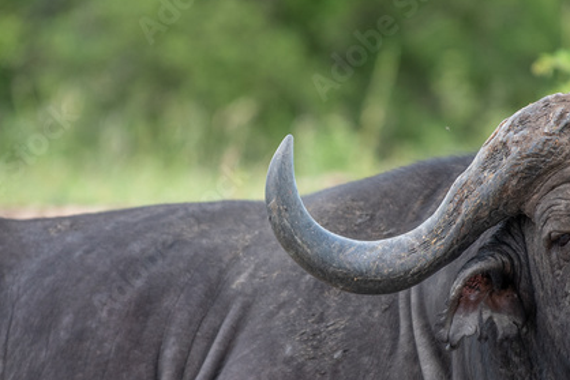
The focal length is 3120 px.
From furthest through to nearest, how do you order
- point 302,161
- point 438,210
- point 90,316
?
point 302,161, point 90,316, point 438,210

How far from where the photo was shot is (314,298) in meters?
13.7

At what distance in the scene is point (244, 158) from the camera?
40.5 metres

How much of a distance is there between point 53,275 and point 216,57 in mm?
34594

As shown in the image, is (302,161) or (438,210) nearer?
(438,210)

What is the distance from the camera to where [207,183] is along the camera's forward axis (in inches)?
1101

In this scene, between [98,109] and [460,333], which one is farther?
[98,109]

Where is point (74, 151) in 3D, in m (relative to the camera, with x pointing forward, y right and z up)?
(37.77, -2.55, 0.46)

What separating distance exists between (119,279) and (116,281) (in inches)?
0.6

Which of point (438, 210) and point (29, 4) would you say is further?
point (29, 4)

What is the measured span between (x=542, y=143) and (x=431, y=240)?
57 centimetres

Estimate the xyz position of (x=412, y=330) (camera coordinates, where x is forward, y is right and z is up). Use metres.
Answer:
(13.37, 0.55, -0.60)

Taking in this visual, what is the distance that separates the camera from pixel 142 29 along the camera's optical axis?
48366 millimetres

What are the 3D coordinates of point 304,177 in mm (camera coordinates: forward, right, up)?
(27458, 174, 108)

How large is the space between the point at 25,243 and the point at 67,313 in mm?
854

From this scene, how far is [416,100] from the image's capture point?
177 ft

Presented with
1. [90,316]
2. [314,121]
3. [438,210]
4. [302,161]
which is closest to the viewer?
[438,210]

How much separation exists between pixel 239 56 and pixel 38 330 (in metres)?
34.9

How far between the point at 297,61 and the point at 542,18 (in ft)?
16.4

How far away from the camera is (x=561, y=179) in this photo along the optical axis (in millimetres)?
11936

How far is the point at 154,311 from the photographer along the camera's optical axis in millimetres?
14495

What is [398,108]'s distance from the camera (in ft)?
173

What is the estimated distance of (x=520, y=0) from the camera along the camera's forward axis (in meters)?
53.2
